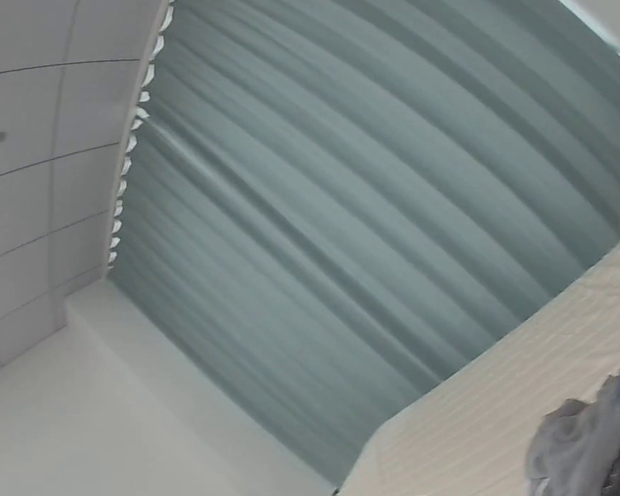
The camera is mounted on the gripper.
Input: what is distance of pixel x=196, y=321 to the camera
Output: 289.6 centimeters
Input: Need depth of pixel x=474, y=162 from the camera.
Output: 150.9 centimeters
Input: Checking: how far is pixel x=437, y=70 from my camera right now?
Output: 148.2 centimeters
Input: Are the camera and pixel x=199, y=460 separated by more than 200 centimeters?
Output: Yes
